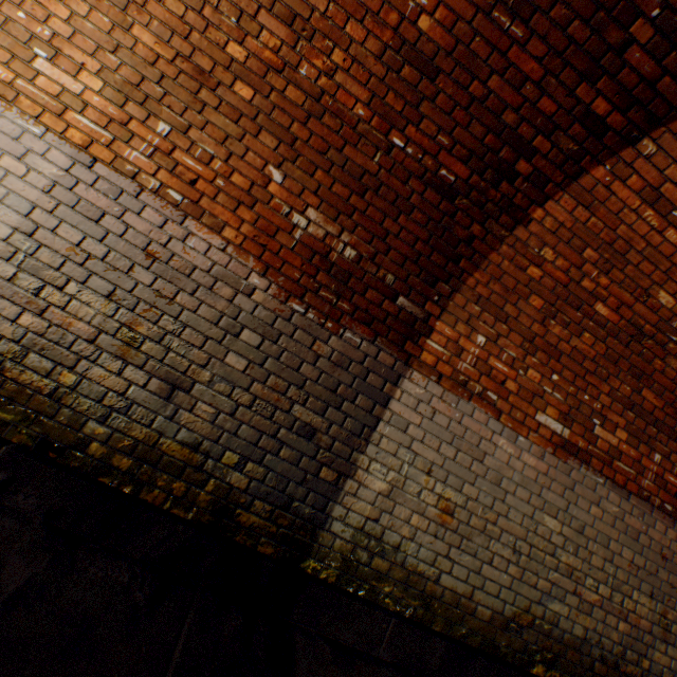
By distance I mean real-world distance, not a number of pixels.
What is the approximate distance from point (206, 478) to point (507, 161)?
3130mm

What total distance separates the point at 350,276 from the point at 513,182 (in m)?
1.50

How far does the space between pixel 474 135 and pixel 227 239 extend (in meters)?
1.99

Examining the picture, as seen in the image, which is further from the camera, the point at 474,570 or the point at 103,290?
the point at 474,570

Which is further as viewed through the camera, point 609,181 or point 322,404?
point 609,181

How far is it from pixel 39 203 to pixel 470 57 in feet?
9.75

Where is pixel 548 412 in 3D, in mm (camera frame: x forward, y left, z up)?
(2932, -1819, -637)

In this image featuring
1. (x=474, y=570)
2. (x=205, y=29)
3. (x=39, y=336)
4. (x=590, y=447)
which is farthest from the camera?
(x=590, y=447)

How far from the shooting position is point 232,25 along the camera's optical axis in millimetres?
2314

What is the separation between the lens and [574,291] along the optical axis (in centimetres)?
294

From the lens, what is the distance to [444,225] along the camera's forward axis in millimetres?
2717

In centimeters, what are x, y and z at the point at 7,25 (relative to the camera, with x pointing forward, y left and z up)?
(210, 205, 194)

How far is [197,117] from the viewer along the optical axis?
234 cm

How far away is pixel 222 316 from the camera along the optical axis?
2.27m

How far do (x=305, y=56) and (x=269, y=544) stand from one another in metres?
3.32

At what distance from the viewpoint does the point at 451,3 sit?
2229 mm

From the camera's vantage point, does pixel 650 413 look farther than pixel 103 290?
Yes

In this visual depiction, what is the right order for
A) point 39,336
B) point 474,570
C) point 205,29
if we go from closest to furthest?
point 39,336
point 205,29
point 474,570

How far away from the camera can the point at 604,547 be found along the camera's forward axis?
2.94 metres

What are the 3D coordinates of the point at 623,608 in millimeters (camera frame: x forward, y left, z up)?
(2916, -2456, -2328)

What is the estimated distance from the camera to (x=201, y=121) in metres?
2.35

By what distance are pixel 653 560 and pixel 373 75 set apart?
15.5ft

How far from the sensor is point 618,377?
10.2 ft
